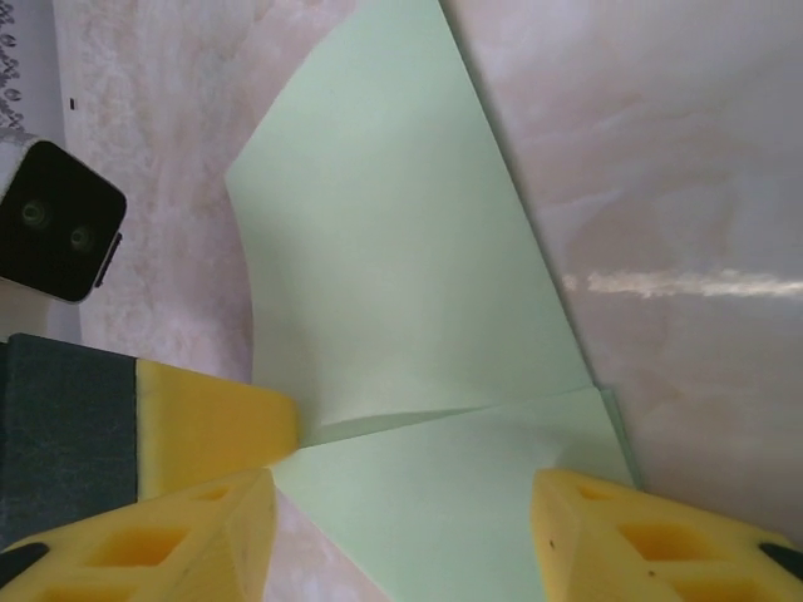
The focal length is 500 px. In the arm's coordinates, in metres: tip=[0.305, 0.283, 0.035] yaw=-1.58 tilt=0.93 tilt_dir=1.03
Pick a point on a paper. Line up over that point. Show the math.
Paper: at (389, 276)
Going straight down, the gripper lands at: (481, 465)
Gap right in the image ~ -0.030 m
Gap up in the image ~ 0.042 m
Image right, in the arm's axes = (cos(yaw), sin(yaw)) = (cos(-1.58), sin(-1.58)) = (-0.009, -1.000)
Image up, in the arm's axes = (-sin(yaw), cos(yaw)) = (1.000, -0.009)
Move = gap right * image right + gap up * image up = -0.030 * (-0.009, -1.000) + 0.042 * (1.000, -0.009) = (0.042, 0.030) m
New position = tip + move = (0.305, 0.283) + (0.042, 0.030) = (0.347, 0.313) m
Length of the move = sqrt(0.042**2 + 0.030**2) = 0.052 m
Lined up already (within 0.02 m)? 0.052 >= 0.02, so no
